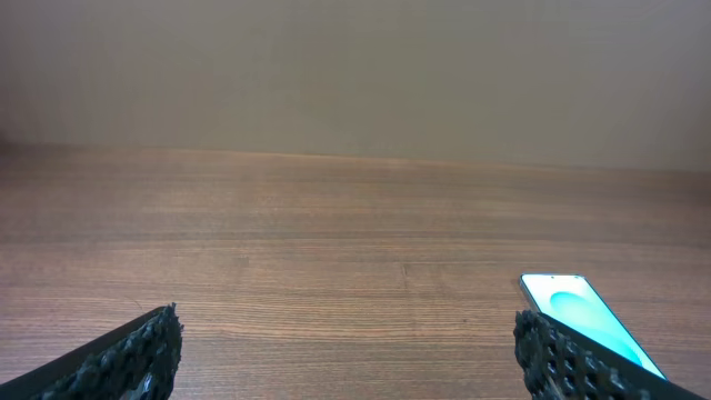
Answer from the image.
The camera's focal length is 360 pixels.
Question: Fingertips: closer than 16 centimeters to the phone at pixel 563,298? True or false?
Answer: False.

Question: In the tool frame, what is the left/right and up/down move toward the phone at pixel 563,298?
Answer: 20.1 centimeters to the right and 16.5 centimeters down.

